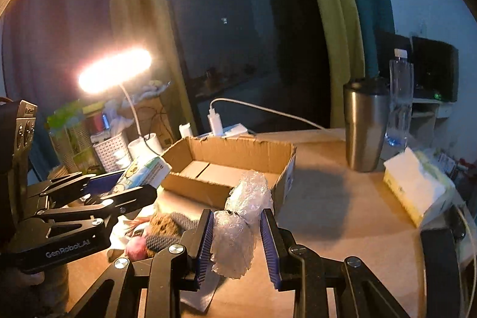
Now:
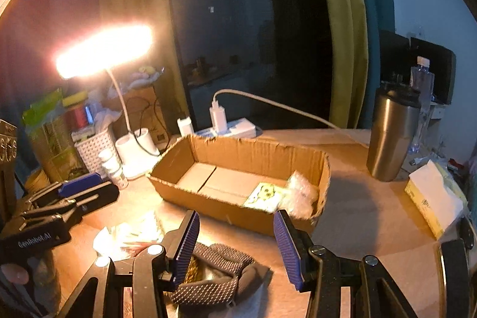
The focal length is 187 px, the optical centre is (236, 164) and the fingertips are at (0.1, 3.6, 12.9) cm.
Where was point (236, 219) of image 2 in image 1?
[217, 202]
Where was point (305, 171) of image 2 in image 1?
[280, 163]
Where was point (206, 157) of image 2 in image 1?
[202, 156]
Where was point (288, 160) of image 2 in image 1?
[265, 154]
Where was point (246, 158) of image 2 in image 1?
[232, 155]
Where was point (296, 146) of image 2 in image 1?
[269, 141]
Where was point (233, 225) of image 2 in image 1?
[213, 207]
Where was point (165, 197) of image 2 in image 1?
[165, 187]
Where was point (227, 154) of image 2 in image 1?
[217, 152]
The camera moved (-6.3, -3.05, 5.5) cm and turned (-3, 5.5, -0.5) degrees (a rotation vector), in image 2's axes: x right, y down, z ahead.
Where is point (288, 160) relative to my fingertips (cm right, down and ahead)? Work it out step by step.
In image 1: (265, 154)
Lens distortion: small
With the camera's turn undone = (265, 154) rotated by (3, -5.5, 0.5) degrees = (247, 144)
Parallax in x = 247 - 288 = -41 px
Pixels from centre = 247 - 236 = 11 px
Depth = (focal length * move right - pixels from centre * move ahead) / parallax = (187 * (-6.3) - 11 * 5.5) / (-41) = (-1178.1 - 60.5) / (-41) = -1238.6 / (-41) = 30.2 cm
Right of the camera ≈ 8.7 cm
Down from the camera ≈ -0.7 cm
Offset = (right, down, depth) - fingertips = (8.7, -0.7, 30.2) - (0.1, 3.6, 12.9) = (8.6, -4.3, 17.3) cm
Between the fingers? no
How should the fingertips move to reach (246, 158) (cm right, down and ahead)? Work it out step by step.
In image 1: (232, 155)
Lens distortion: small
With the camera's turn undone = (232, 155) rotated by (3, -5.5, 0.5) degrees = (214, 145)
Parallax in x = 214 - 246 = -32 px
Pixels from centre = 214 - 236 = -22 px
Depth = (focal length * move right - pixels from centre * move ahead) / parallax = (187 * (-6.3) - (-22) * 5.5) / (-32) = (-1178.1 - (-121)) / (-32) = -1057.1 / (-32) = 33.0 cm
Right of the camera = (x - centre x) * depth / focal length = (246 - 236) * 33.0 / 187 = 1.8 cm
Down from the camera = (y - centre y) * depth / focal length = (158 - 164) * 33.0 / 187 = -1.1 cm
Offset = (right, down, depth) - fingertips = (1.8, -1.1, 33.0) - (0.1, 3.6, 12.9) = (1.7, -4.7, 20.1) cm
Between the fingers? no
